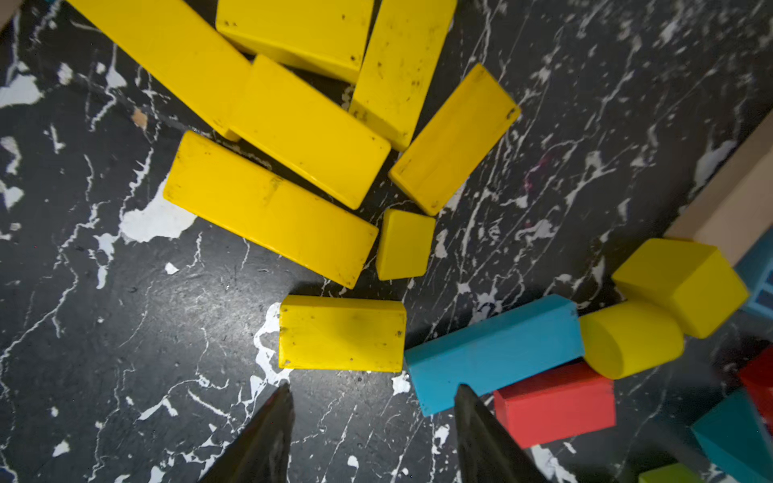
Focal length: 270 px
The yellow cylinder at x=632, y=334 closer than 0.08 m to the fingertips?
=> No.
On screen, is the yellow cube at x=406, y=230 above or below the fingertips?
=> The yellow cube at x=406, y=230 appears above the fingertips in the 2D image.
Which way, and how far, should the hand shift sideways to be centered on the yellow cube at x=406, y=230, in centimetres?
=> 1.3 cm to the right, approximately.
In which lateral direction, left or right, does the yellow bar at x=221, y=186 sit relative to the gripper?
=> I'm going with left.
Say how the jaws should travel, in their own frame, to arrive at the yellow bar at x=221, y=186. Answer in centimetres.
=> Go 6.7 cm to the left, 5.7 cm up and 5.1 cm forward.
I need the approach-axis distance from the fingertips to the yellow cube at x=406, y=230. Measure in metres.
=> 0.048 m from the fingertips.
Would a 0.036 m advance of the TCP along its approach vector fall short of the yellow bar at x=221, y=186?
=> Yes.
